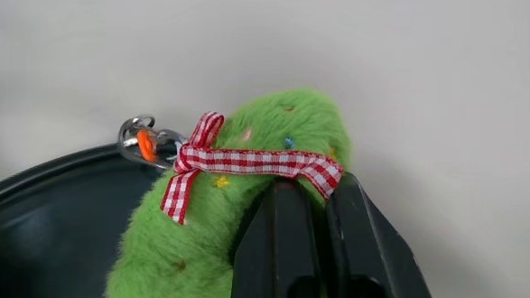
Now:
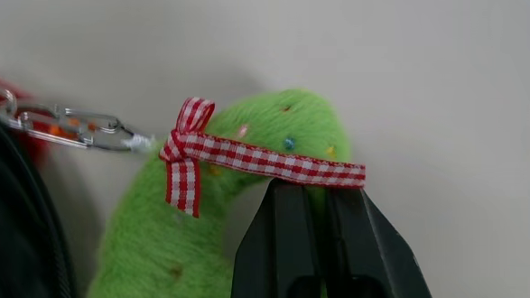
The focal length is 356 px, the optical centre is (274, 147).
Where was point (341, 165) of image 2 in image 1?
moved
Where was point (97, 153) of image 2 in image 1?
hidden
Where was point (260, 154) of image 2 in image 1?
moved
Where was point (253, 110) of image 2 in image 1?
moved
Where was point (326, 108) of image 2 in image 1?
moved
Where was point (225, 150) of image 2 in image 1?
moved
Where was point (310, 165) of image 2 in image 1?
moved
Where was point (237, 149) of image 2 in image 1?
moved
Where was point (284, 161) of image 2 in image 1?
moved
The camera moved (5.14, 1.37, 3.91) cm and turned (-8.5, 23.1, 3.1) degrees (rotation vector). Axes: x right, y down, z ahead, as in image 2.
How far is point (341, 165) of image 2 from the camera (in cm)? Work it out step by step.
Same point in image 1: it moved, so can't triangulate
Depth ~ 8.1 cm
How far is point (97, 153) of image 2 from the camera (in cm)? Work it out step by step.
Same point in image 1: hidden, so can't triangulate
Depth ~ 12.1 cm
